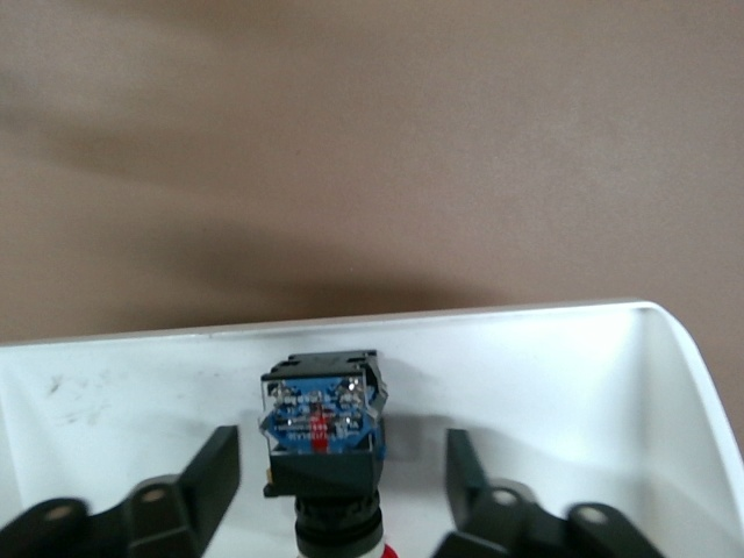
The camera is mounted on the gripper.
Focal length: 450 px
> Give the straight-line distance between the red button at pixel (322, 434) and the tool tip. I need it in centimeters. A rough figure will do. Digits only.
3
